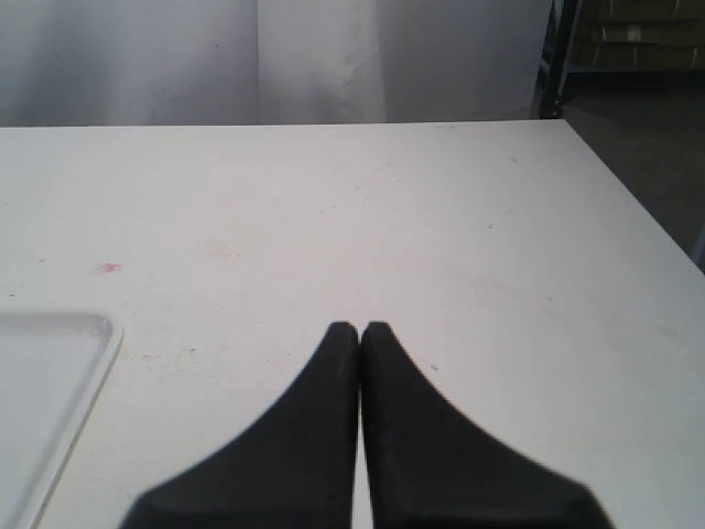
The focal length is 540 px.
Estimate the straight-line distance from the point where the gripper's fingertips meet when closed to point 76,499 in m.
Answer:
0.23

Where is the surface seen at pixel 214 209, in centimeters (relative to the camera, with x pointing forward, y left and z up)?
(50.9, 12.8, 3.1)

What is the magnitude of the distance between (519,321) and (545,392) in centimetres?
6.3

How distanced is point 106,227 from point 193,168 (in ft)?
0.41

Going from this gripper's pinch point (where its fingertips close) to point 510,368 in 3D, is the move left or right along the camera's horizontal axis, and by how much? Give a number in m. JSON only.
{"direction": "right", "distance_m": 0.100}

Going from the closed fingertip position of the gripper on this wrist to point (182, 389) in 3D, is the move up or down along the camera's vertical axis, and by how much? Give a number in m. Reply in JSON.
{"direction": "down", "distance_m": 0.056}

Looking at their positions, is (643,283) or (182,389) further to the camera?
(643,283)

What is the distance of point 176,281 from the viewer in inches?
16.55

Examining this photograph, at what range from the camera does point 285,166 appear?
0.58 meters

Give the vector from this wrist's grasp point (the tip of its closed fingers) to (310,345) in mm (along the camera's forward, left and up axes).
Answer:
(244, 29, -35)

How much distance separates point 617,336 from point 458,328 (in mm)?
106

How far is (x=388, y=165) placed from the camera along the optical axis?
0.58m

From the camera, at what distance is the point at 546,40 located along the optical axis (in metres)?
0.80

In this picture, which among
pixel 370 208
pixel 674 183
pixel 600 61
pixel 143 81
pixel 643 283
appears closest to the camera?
pixel 643 283

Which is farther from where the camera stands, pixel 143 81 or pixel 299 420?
pixel 143 81

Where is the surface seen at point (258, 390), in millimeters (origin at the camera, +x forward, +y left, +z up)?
(333, 57, -91)

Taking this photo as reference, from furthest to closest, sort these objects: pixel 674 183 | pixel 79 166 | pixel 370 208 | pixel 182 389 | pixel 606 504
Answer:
pixel 674 183, pixel 79 166, pixel 370 208, pixel 182 389, pixel 606 504

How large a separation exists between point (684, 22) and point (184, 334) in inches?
102.84

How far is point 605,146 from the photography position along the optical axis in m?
2.02

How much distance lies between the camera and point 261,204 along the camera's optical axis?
516 mm

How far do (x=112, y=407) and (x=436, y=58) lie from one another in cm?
66.7

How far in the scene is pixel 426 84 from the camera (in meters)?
0.83

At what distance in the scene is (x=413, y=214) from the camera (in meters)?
0.50

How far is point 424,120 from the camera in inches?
33.88

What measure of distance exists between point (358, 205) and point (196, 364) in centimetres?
22.5

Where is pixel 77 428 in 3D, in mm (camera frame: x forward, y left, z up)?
(310, 154, -105)

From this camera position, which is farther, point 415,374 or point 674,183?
point 674,183
